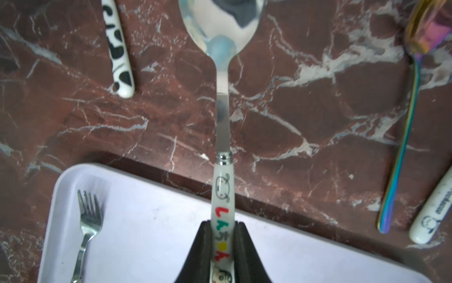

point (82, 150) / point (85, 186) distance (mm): 34
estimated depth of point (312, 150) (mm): 154
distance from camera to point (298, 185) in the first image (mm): 158
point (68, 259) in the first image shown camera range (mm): 171
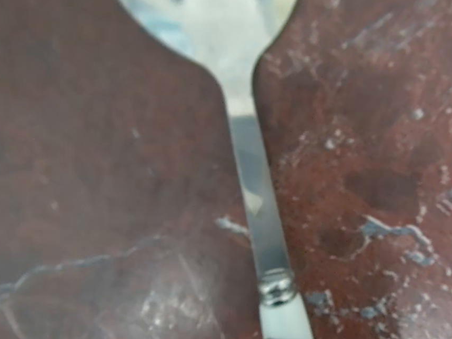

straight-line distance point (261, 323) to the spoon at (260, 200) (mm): 32
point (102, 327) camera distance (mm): 97
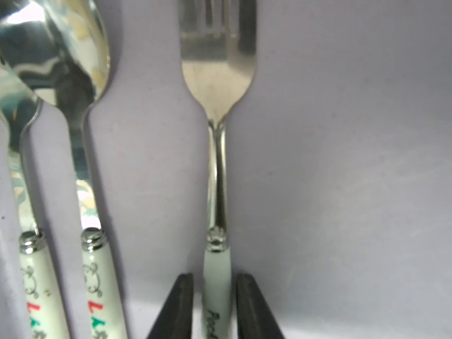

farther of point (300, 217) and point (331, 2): point (300, 217)
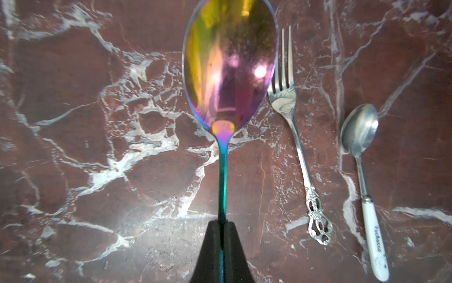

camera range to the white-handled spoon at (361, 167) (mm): 169
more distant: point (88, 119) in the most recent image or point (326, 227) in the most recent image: point (326, 227) in the most recent image
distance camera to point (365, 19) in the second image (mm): 70
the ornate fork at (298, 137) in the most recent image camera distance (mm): 158
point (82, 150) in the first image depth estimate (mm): 162
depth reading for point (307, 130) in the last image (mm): 162
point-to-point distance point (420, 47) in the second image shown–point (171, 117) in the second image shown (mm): 54
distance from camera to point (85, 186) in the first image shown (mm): 161
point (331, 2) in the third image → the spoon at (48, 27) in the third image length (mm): 80
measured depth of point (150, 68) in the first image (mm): 151
